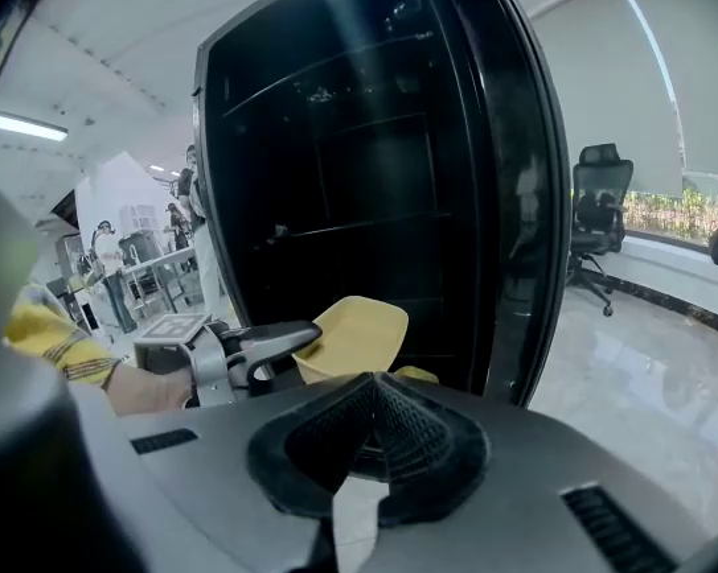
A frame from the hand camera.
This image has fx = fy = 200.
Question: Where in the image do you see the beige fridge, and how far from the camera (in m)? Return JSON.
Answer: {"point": null, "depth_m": null}

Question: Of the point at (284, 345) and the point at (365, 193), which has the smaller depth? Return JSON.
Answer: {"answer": "point at (284, 345)"}

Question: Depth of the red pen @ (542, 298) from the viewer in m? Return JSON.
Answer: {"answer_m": null}

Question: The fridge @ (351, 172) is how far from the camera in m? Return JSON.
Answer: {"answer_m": 0.353}

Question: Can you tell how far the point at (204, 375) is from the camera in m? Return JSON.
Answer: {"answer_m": 0.133}

